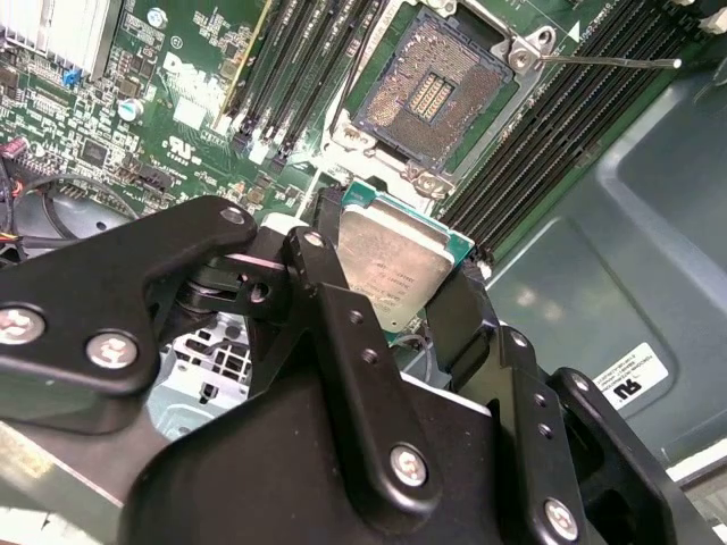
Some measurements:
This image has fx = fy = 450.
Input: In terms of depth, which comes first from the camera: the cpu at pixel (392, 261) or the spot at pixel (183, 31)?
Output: the cpu at pixel (392, 261)
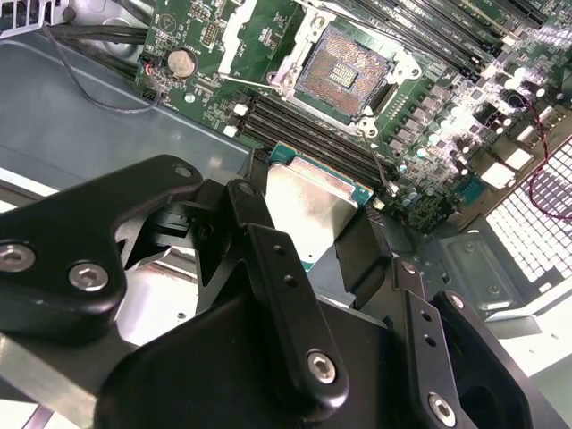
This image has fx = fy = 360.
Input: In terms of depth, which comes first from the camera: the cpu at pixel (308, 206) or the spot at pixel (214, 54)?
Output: the cpu at pixel (308, 206)
